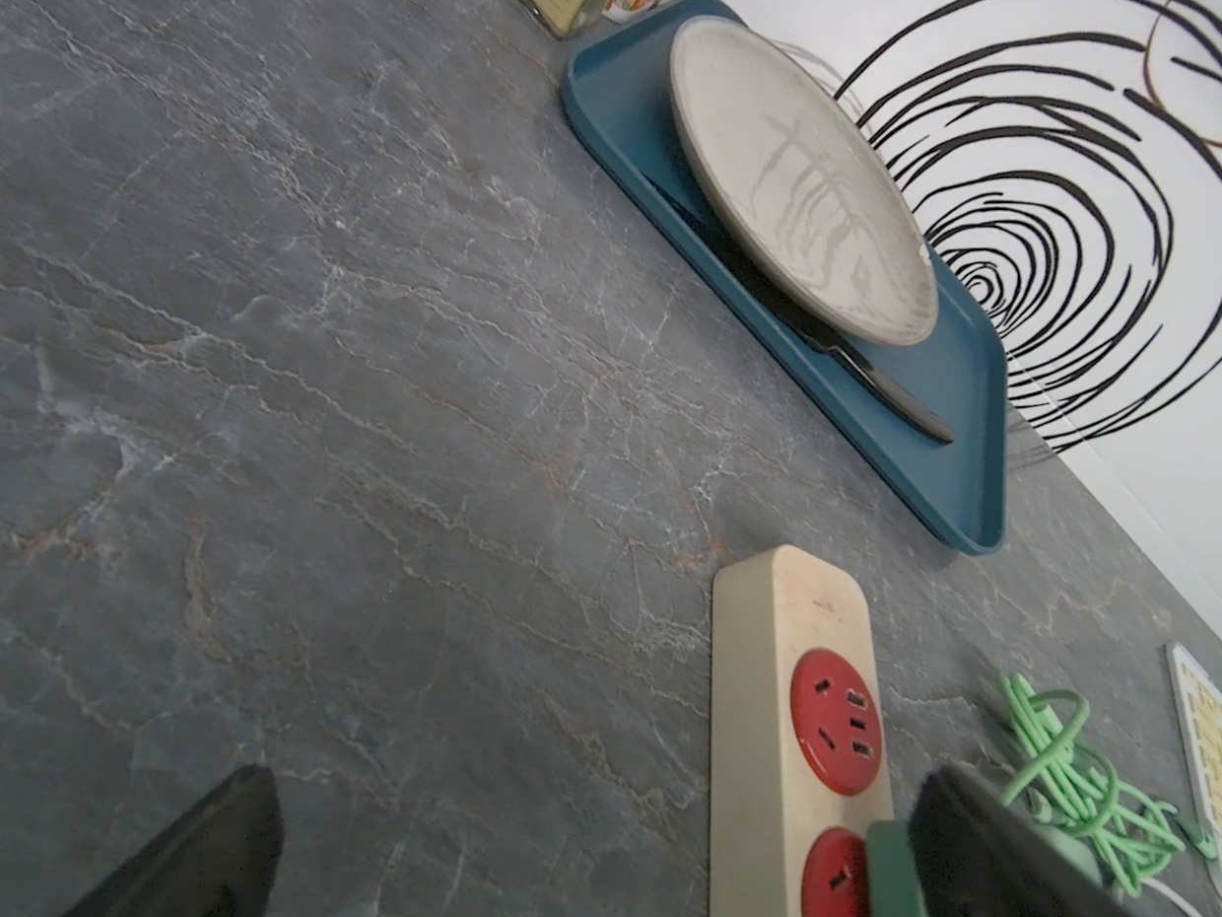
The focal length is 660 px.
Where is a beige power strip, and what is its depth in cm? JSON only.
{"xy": [787, 606], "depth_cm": 20.4}
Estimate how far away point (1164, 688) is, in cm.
40.5
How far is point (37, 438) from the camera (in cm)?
13.8
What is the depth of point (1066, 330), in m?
0.467
